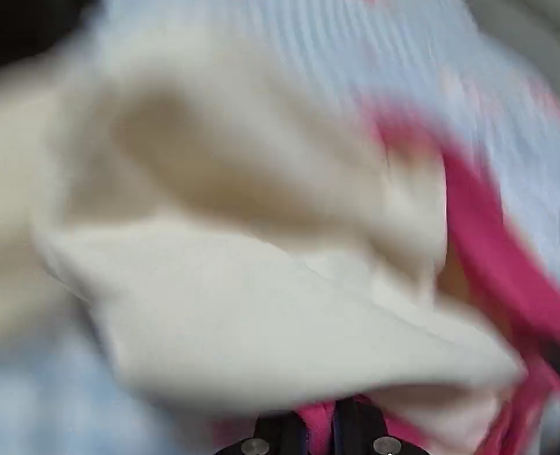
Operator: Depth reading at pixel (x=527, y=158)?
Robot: 20.4 in.
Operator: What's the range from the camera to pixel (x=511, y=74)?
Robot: 29.7 in.
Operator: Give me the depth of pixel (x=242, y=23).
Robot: 15.8 in.
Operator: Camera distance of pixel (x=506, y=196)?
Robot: 13.5 in.
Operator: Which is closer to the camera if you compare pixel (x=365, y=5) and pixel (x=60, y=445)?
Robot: Pixel (x=60, y=445).
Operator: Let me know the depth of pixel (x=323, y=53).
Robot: 18.2 in.
